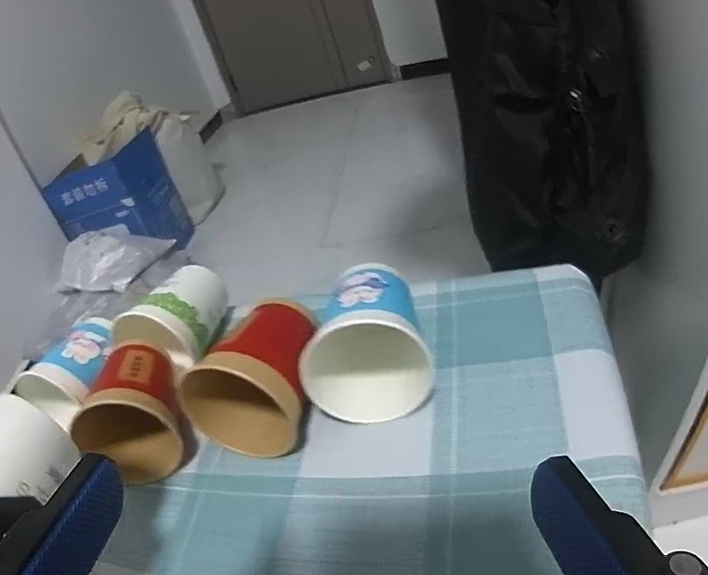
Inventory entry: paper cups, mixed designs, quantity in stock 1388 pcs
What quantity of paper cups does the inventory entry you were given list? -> The entry lists 1388 pcs of paper cups.
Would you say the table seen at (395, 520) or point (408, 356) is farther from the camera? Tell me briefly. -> Point (408, 356), by depth.
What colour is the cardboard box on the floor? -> Blue
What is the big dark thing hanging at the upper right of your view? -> A black bag
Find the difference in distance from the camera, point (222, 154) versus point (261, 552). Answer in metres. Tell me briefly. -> It's 1.83m deeper.
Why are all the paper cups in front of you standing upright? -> They aren't; several lie on their sides.
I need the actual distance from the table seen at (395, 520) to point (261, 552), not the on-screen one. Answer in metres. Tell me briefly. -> Looks like 0.07m.
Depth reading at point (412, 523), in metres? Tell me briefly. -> Close to 0.21m.
